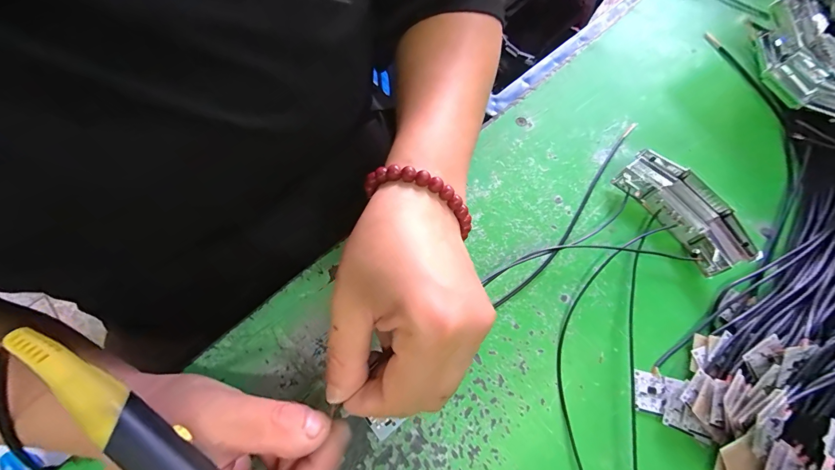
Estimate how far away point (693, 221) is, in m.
0.245
